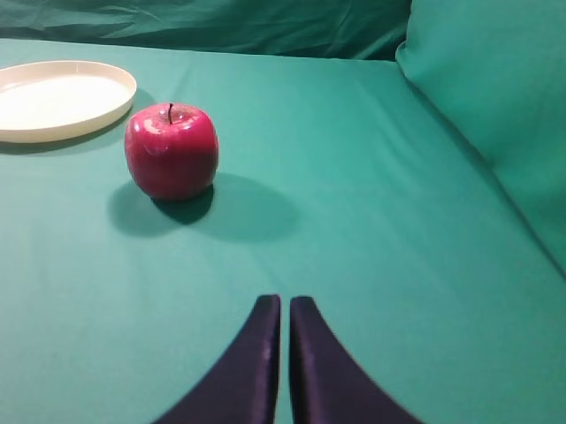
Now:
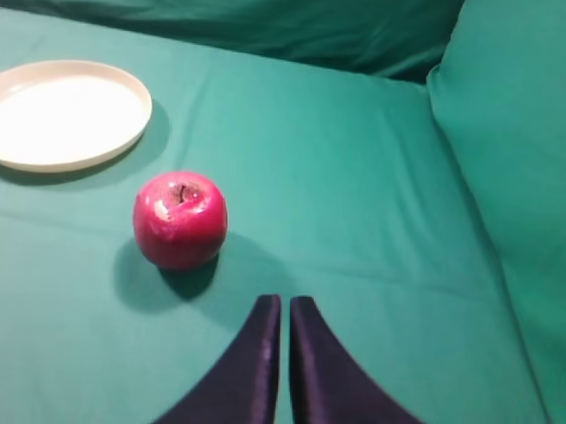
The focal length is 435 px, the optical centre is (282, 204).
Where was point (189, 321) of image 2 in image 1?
[190, 240]
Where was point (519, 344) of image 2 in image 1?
[526, 232]
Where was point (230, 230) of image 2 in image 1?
[223, 171]
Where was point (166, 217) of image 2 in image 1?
[157, 130]
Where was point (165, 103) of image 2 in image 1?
[149, 90]
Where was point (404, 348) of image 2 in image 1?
[411, 243]
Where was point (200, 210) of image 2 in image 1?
[189, 125]
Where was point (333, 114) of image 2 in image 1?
[312, 85]
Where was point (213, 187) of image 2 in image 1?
[201, 112]
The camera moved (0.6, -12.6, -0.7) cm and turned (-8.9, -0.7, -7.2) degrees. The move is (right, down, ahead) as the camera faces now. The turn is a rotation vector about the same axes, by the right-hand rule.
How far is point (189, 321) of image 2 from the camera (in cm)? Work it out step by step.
In image 1: (190, 240)
Lens distortion: small
With the camera's turn undone = (190, 240) rotated by (8.9, 0.7, 7.2) degrees = (196, 161)
Parallax in y = 161 − 321 = -160 px
Pixels from centre = 161 − 204 = -43 px
Depth = (focal length × move down − pixels from centre × move ahead) / parallax = (435 × (-12.6) − (-43) × (-0.7)) / (-160) = (-5481 − 30.1) / (-160) = -5511.1 / (-160) = 34.4 cm
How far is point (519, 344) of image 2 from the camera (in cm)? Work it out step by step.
In image 1: (526, 232)
Lens distortion: small
With the camera's turn undone = (526, 232) rotated by (8.9, 0.7, 7.2) degrees = (531, 195)
Parallax in y = 195 − 344 = -149 px
Pixels from centre = 195 − 204 = -9 px
Depth = (focal length × move down − pixels from centre × move ahead) / parallax = (435 × (-12.6) − (-9) × (-0.7)) / (-149) = (-5481 − 6.3) / (-149) = -5487.3 / (-149) = 36.8 cm
